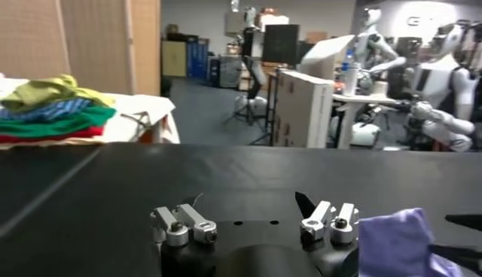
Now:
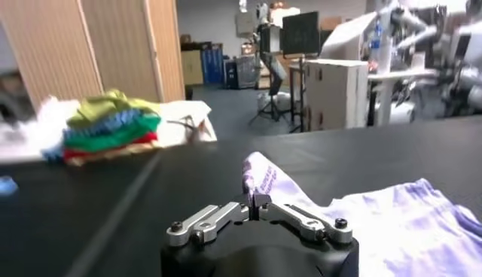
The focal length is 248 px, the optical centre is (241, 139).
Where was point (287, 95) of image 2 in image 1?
[264, 100]
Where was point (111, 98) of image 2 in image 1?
[56, 84]
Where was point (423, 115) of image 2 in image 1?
[386, 138]
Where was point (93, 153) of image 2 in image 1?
[25, 140]
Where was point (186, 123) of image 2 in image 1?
[139, 120]
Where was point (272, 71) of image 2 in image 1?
[252, 75]
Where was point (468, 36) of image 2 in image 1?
[428, 73]
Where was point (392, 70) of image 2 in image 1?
[356, 93]
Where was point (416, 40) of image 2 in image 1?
[387, 67]
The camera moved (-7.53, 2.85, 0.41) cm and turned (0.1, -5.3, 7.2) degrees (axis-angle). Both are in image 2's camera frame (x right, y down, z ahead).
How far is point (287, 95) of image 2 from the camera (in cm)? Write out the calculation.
Match in image 1: (264, 100)
Lens distortion: small
Without the rotation = (264, 100) rotated by (-0.1, 5.3, -7.2) degrees = (282, 96)
Disparity in x = 282 - 287 = -5 px, too small to triangulate
Depth by eye ≈ 384.1 cm
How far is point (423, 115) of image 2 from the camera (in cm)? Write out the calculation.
Match in image 1: (386, 138)
Lens distortion: small
Without the rotation = (386, 138) rotated by (-0.1, 5.3, -7.2) degrees = (417, 118)
Disparity in x = 417 - 423 = -6 px, too small to triangulate
Depth by eye ≈ 304.8 cm
